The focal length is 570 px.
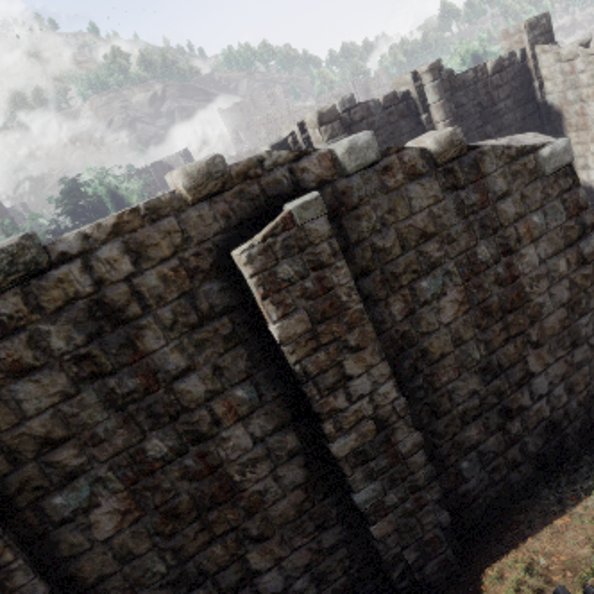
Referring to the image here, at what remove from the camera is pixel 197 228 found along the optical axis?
754cm

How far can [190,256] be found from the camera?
7567 mm

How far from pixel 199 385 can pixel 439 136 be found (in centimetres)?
498

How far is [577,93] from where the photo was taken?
61.0 feet

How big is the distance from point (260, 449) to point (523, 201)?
585 centimetres

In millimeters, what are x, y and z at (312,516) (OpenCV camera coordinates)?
(284, 3352, 8733)

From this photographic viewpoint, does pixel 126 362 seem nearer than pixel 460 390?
Yes

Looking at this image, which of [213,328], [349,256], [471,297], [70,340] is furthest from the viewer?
[471,297]

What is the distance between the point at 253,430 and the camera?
819 centimetres

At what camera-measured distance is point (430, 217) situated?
341 inches

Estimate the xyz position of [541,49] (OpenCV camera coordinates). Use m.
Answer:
(8.65, -8.74, 19.24)

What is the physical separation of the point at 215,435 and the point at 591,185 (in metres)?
17.7

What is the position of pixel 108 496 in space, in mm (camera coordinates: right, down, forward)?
(-2306, 2535, 7694)

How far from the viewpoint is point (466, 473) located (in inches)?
381

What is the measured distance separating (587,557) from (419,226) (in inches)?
231

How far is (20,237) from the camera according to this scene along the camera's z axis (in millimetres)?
6887

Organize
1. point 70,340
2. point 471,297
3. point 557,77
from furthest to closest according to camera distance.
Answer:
point 557,77, point 471,297, point 70,340

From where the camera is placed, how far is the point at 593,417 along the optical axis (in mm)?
10631

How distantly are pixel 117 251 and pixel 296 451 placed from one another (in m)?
3.70

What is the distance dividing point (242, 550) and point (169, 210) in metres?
4.90

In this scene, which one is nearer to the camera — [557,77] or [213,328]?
[213,328]

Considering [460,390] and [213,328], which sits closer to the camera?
[213,328]

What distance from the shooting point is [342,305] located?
26.0 ft
